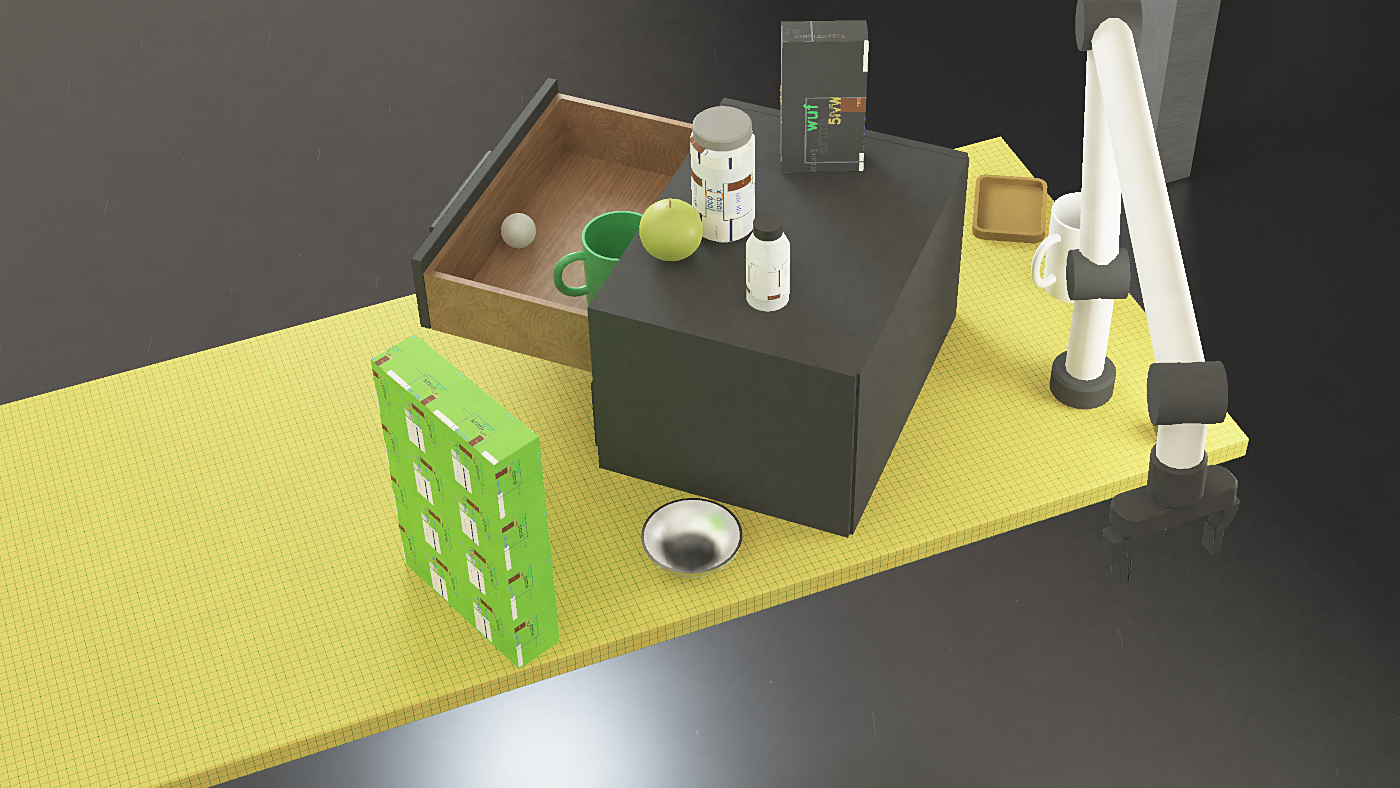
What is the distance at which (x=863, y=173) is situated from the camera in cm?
237.8

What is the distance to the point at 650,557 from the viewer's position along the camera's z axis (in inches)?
88.87

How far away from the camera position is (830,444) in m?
2.23

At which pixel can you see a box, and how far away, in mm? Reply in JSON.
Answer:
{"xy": [823, 95], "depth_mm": 2308}

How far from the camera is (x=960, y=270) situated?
262.0 centimetres

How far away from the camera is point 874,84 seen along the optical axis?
4124 millimetres

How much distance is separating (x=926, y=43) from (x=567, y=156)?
1.78 meters

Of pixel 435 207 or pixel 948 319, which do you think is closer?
pixel 948 319

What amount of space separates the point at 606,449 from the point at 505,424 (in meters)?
0.36

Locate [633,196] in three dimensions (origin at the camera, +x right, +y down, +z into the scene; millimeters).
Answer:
(-78, -231, 2531)

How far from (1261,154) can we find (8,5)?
2.48m

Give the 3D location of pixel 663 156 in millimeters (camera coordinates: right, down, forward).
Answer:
(-43, -279, 2540)

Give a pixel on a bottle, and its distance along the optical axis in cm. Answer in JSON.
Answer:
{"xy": [767, 264], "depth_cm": 217.5}

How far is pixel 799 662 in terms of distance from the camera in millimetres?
3126

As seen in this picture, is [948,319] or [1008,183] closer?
[948,319]

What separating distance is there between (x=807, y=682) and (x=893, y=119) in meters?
1.34

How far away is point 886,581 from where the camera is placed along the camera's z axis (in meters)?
3.23

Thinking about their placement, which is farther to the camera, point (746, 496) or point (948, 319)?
point (948, 319)

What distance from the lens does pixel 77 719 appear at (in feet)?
7.08
